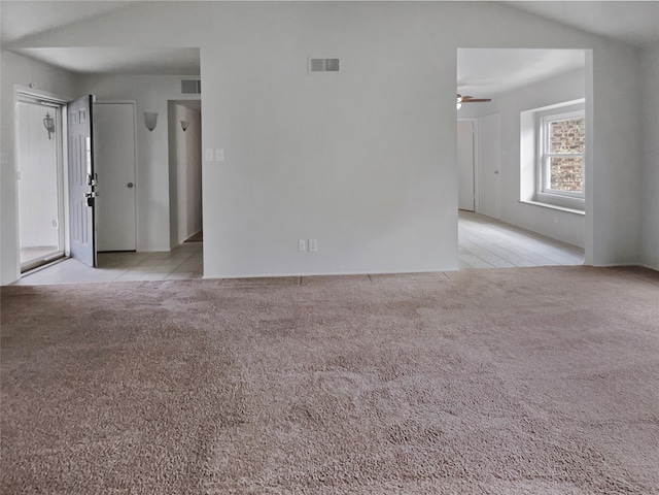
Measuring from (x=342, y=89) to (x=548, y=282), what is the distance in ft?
9.16

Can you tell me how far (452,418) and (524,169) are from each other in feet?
25.7

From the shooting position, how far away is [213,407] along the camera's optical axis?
2.67 metres

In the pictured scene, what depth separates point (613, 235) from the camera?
243 inches

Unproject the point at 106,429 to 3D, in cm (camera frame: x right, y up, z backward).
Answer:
(-98, -80, -245)

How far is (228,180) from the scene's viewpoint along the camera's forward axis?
18.7ft

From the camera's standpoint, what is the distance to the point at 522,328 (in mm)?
3912

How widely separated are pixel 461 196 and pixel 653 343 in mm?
9896

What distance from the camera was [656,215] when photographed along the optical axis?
594cm

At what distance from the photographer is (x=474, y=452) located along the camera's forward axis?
2219 mm

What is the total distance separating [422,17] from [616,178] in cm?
274

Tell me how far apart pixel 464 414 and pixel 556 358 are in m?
1.03

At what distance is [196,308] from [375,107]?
9.00ft

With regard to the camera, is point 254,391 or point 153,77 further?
point 153,77

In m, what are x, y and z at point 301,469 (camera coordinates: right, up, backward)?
(-0.11, -0.84, -2.11)

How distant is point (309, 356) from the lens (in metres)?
3.41

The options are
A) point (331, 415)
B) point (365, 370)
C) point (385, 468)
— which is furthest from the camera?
point (365, 370)

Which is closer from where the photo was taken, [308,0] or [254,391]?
[254,391]

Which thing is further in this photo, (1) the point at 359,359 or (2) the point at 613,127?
(2) the point at 613,127

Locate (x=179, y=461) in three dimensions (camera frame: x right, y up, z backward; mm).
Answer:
(-582, -831, -2172)

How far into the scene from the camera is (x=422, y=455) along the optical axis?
2201 millimetres

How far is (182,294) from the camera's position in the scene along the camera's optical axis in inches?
201

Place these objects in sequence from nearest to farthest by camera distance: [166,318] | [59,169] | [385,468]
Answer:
[385,468] → [166,318] → [59,169]
